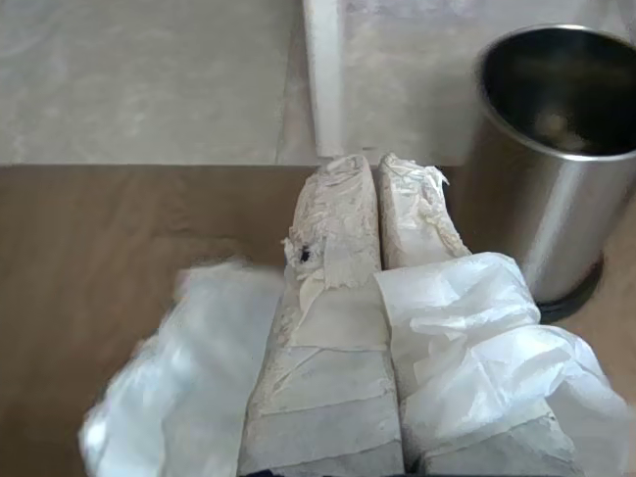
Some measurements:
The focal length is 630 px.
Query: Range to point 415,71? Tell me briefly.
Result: About 109 cm.
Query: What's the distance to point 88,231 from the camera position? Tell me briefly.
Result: 93 cm or so.
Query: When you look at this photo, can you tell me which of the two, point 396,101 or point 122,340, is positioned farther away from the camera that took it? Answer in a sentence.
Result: The more distant is point 396,101.
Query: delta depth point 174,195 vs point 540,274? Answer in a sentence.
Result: That's about 21 cm.
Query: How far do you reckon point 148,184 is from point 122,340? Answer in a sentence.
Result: My estimate is 26 cm.
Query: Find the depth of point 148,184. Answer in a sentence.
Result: Its depth is about 97 cm.
